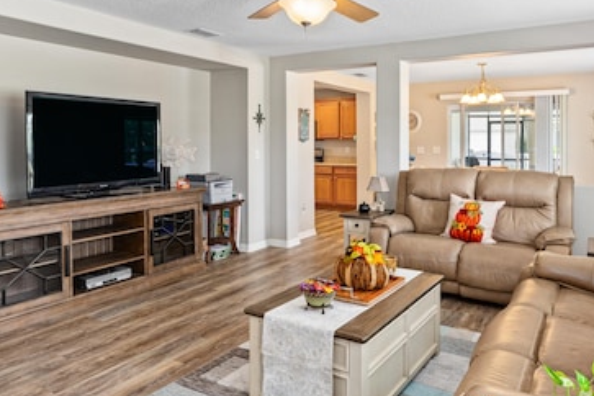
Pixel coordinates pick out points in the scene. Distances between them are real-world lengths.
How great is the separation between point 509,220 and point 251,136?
294 centimetres

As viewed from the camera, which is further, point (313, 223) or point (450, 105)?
point (450, 105)

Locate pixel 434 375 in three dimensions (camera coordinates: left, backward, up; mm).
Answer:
(-757, -2892, -972)

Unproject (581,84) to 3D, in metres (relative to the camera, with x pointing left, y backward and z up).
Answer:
(-4.51, -7.92, 1.82)

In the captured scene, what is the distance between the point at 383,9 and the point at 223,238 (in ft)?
9.98

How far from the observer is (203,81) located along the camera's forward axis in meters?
5.91

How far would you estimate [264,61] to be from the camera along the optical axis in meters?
5.93

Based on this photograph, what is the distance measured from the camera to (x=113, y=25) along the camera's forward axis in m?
4.08

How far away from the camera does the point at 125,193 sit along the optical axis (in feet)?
14.5

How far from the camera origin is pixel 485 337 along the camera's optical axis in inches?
94.9

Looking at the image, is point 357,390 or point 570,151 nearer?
point 357,390

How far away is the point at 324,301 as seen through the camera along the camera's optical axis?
2.42 metres

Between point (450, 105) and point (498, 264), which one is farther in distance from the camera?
point (450, 105)

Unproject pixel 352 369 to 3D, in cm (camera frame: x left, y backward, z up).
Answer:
(-23, -221, -72)

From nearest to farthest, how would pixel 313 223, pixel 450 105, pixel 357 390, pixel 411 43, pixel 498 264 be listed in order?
pixel 357 390
pixel 498 264
pixel 411 43
pixel 313 223
pixel 450 105

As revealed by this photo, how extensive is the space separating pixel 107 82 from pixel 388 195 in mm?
3137

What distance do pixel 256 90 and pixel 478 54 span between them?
2.49 meters

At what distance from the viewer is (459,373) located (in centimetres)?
292

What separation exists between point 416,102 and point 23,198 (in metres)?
7.13

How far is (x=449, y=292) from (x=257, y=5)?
280cm

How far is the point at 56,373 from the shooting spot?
288 cm

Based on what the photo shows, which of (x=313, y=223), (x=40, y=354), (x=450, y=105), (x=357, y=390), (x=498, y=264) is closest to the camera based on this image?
(x=357, y=390)

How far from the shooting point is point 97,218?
4.38 meters
